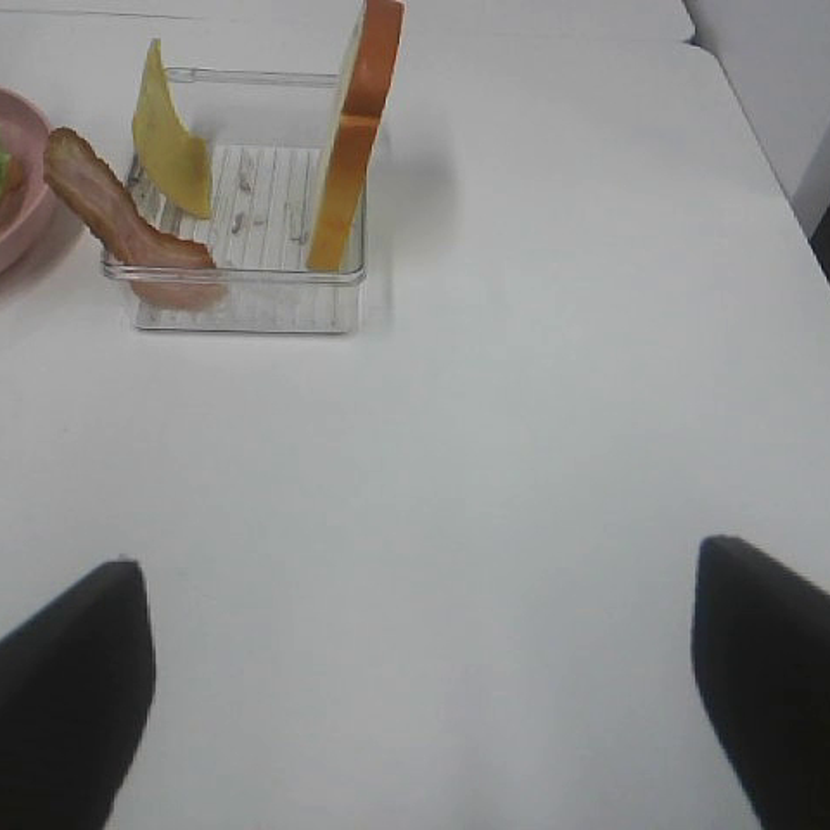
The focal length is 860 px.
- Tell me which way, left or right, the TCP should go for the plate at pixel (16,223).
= left
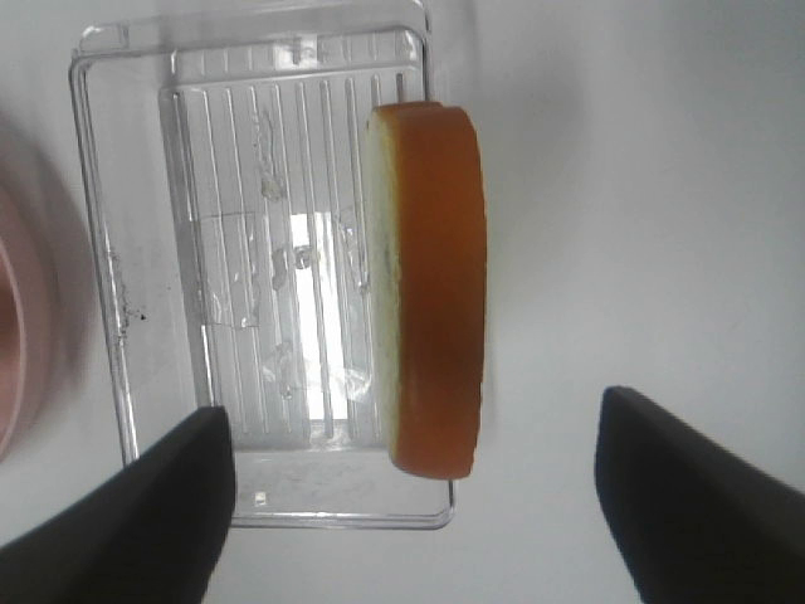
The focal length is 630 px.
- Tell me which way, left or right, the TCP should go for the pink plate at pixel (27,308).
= left
